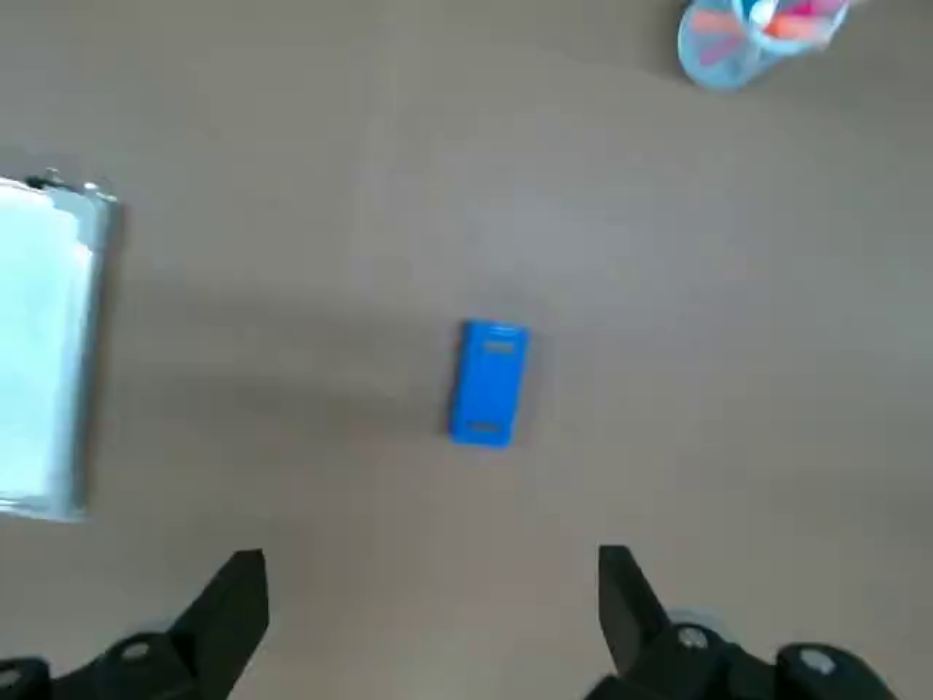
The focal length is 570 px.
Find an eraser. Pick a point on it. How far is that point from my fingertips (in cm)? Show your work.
Where the fingertips would meet: at (437, 550), depth ≈ 15.6 cm
Eraser: at (487, 381), depth ≈ 49.3 cm
Ahead = object depth - fingertip depth = 49.3 - 15.6 = 33.7 cm
Right of the fingertips ≈ 2.5 cm
Down from the fingertips ≈ -3.0 cm
Distance = sqrt(ahead^2 + right^2 + down^2) = sqrt(33.7^2 + 2.5^2 + (-3.0)^2) = 33.9 cm
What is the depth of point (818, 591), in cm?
56.6
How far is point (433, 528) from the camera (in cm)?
54.0
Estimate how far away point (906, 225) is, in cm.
52.0
